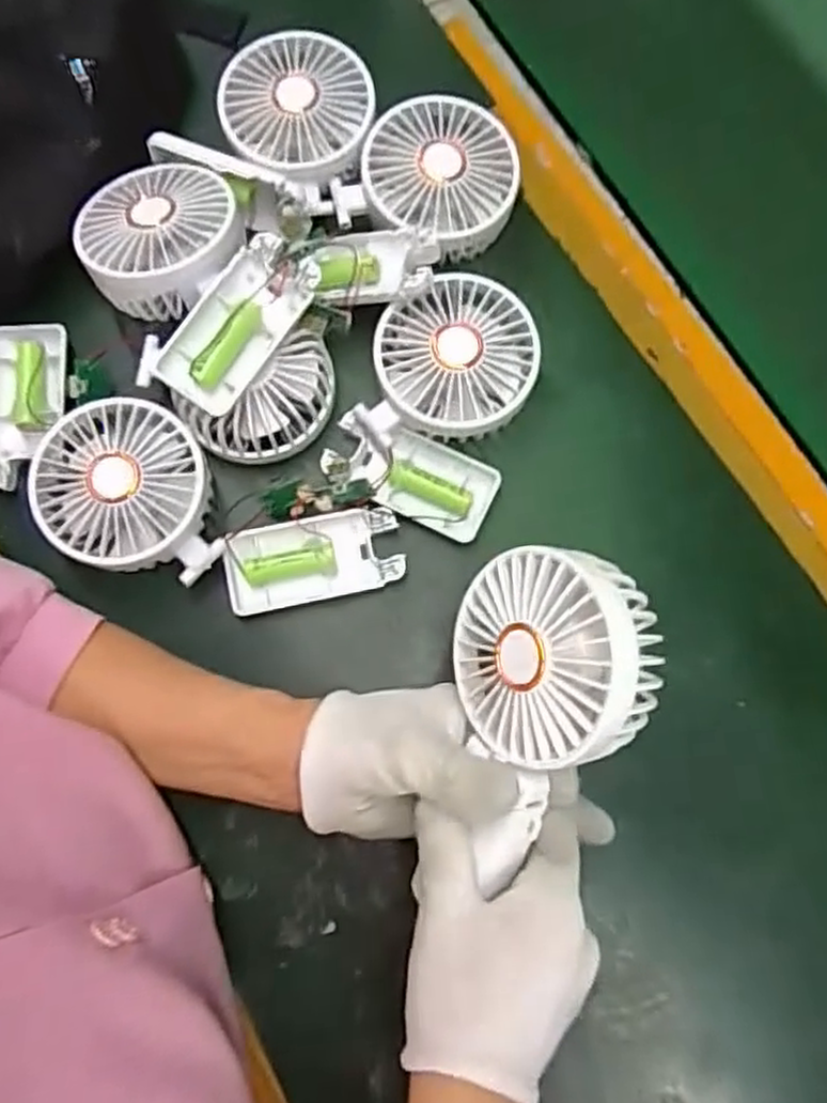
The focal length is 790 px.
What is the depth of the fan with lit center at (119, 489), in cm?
42.3
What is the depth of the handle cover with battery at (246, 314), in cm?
41.0
